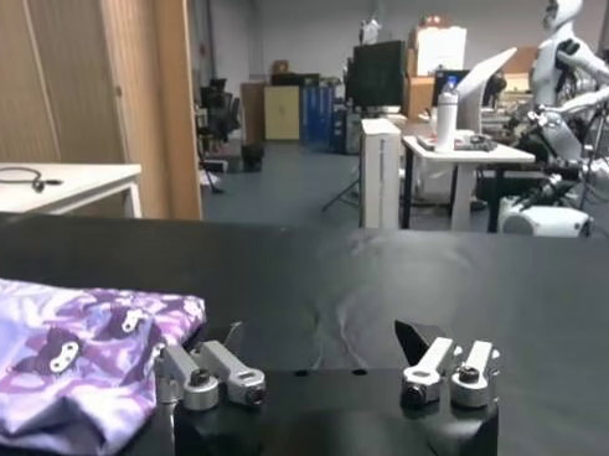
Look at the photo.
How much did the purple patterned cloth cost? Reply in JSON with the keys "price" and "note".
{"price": null, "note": "The photo doesn't show what the cloth cost, so I can't tell."}

Estimate depth: the black table near (423, 290). Give it in m. Tell me briefly.
Maybe 0.50 meters.

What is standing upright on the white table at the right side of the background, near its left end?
It is a bottle.

What's the camera's distance to the bottle near (444, 120) in m? Tell me briefly.
Around 1.39 meters.

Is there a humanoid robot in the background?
Yes, a white one.

